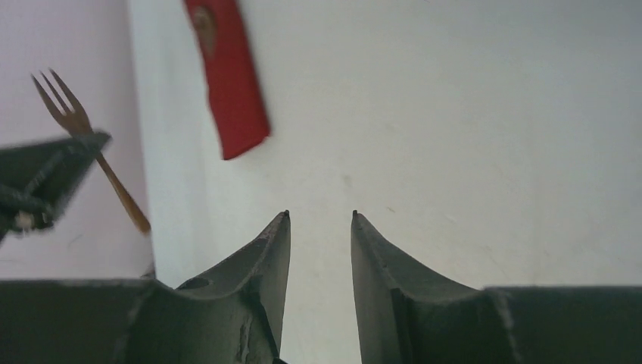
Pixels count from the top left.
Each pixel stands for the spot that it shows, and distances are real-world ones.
The direct distance between the spot at pixel 406,183 and the spot at pixel 59,309 works out to 28.4 cm.
The z-distance from the camera to the spot at pixel 406,183 is 29.7 cm.
The z-distance from the camera to the spot at pixel 392,48 is 28.6 cm.
